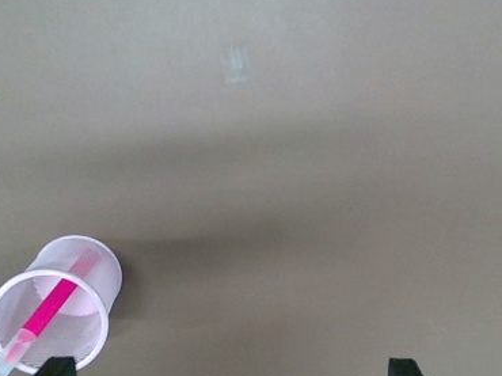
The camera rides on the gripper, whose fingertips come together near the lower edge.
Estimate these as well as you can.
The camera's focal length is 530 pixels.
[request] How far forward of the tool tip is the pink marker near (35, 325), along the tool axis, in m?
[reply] 0.246 metres
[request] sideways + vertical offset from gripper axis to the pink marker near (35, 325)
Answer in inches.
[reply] Left: 6.9 inches and down: 3.2 inches
